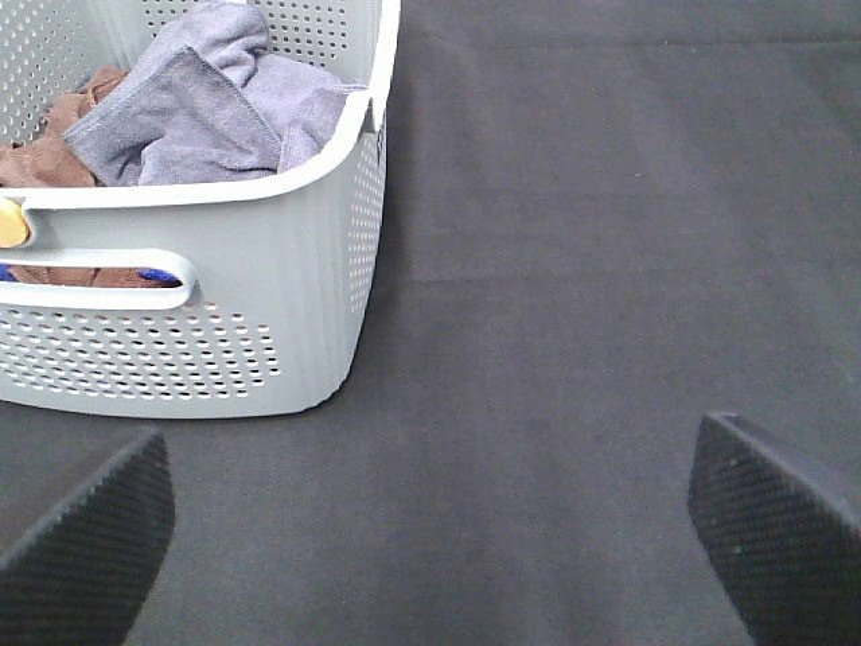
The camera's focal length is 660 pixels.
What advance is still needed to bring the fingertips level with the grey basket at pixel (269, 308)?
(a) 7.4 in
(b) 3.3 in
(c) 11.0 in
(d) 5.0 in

(a) 7.4 in

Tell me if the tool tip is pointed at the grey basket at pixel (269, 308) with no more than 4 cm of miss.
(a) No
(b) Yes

(a) No

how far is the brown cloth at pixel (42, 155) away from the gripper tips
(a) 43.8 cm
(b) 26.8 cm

(a) 43.8 cm

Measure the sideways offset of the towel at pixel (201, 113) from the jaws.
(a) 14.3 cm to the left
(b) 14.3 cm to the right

(a) 14.3 cm to the left

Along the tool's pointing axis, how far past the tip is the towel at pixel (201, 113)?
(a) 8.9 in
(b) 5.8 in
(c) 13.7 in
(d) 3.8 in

(c) 13.7 in

